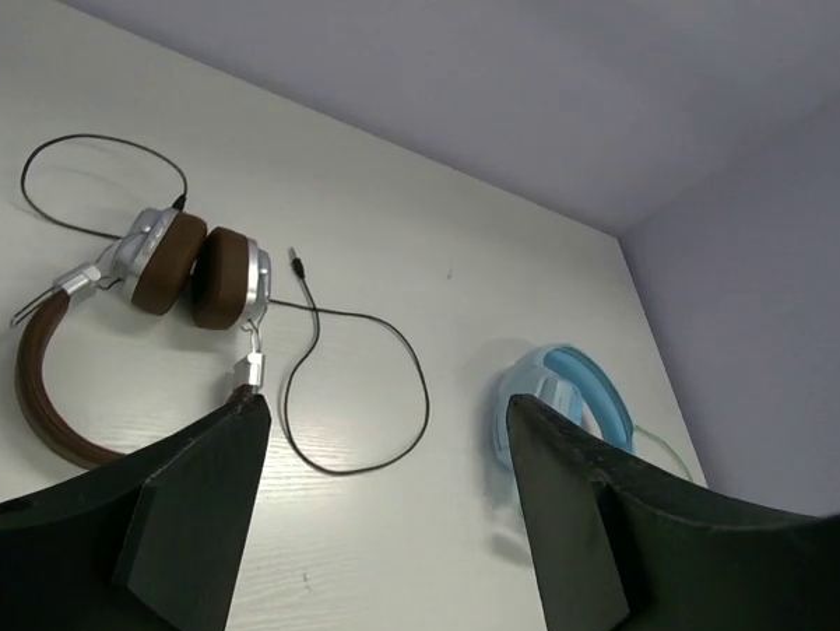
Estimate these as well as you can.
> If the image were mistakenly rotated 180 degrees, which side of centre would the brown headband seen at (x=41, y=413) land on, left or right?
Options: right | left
right
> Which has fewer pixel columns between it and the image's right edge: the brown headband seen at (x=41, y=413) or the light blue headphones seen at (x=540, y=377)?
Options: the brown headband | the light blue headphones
the light blue headphones
